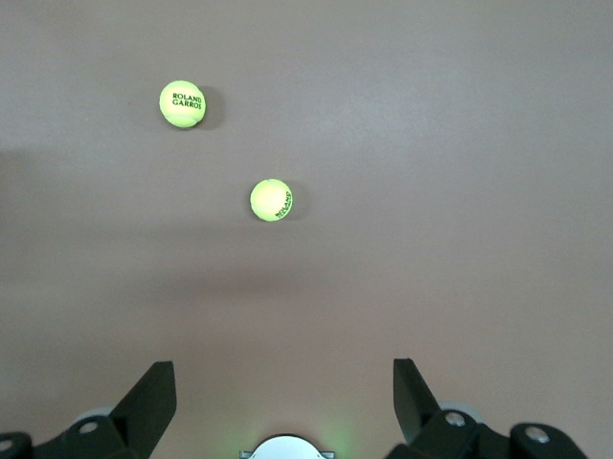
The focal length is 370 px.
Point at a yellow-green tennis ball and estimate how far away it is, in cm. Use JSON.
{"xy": [182, 99], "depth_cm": 54.4}
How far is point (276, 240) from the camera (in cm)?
64.7
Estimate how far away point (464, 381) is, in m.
0.692
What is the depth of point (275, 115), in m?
0.607
